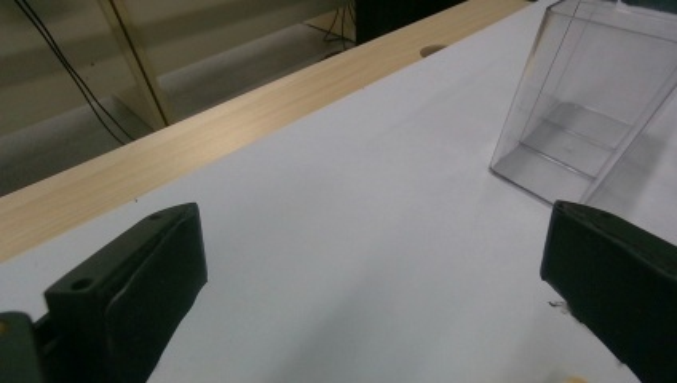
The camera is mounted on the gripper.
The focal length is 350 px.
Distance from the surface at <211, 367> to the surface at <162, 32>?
roughly 132 cm

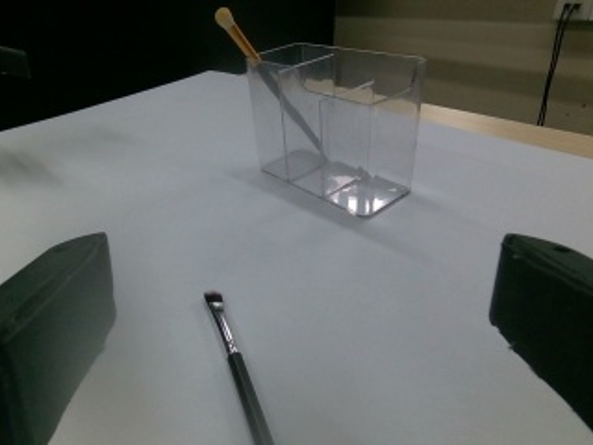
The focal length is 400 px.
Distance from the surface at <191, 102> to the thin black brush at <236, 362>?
roughly 46 cm

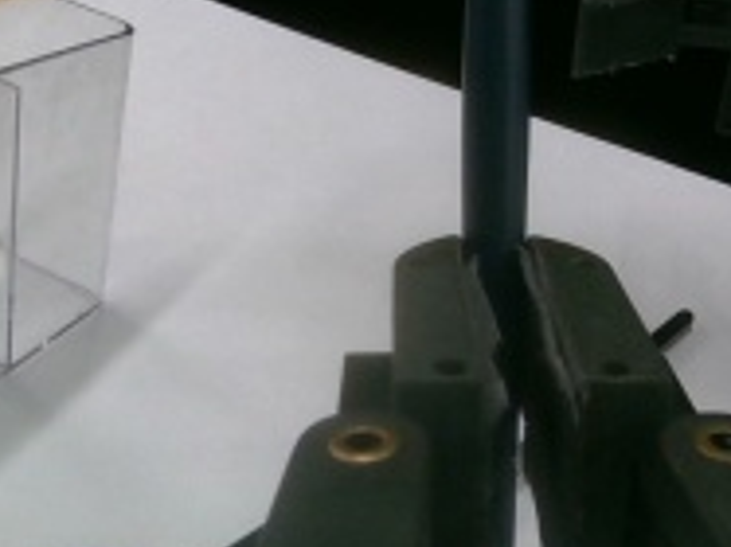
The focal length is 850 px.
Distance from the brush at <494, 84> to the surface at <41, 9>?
roughly 17 cm

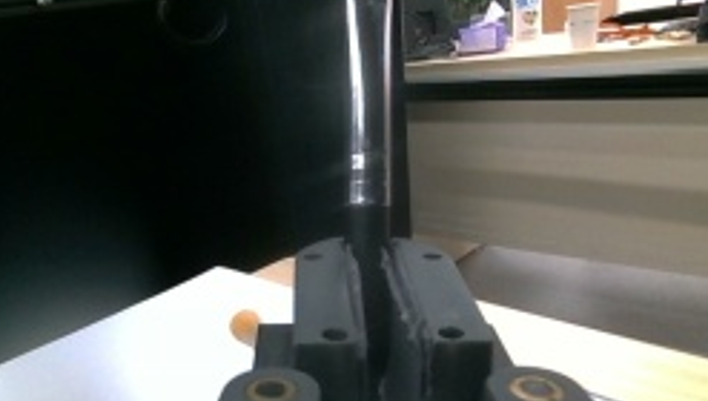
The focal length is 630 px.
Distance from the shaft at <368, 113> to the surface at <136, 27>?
roughly 143 cm

